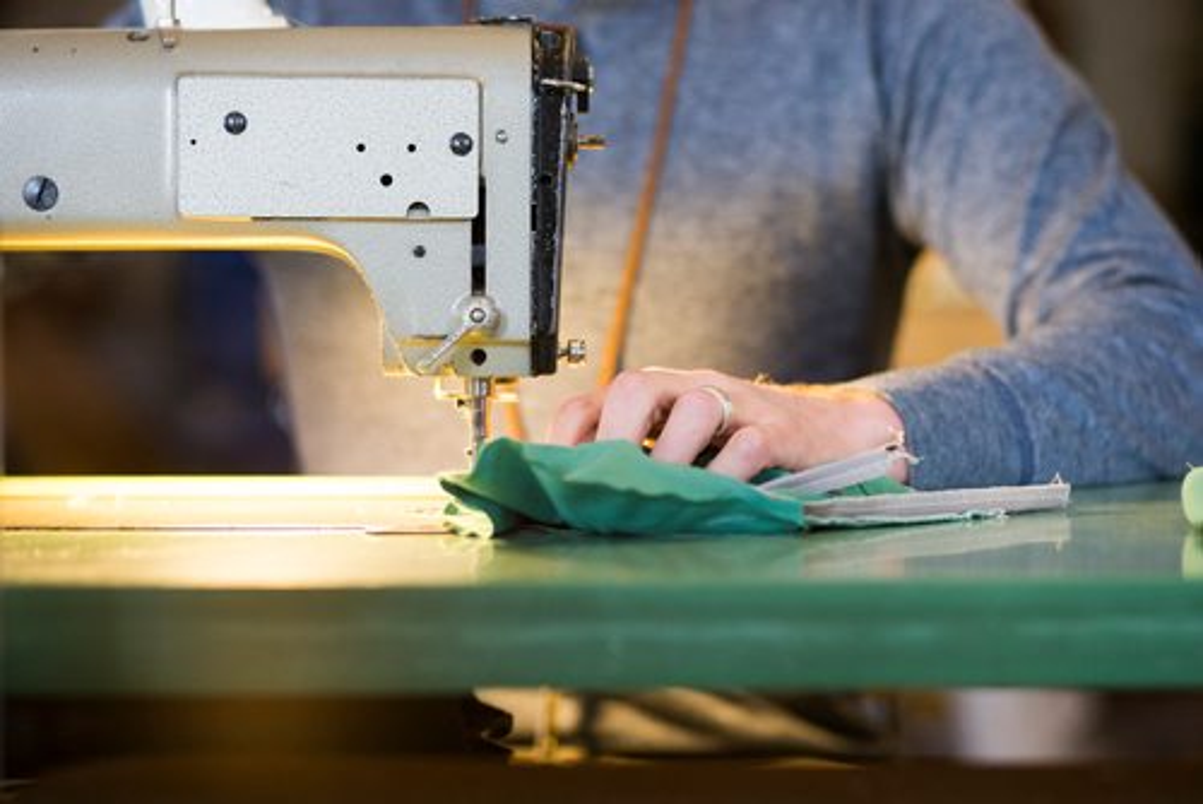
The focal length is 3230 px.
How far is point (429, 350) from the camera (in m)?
1.422
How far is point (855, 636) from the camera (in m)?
1.118
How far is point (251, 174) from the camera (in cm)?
140.9
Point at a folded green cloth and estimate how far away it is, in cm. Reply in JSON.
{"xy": [701, 497], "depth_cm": 128.6}
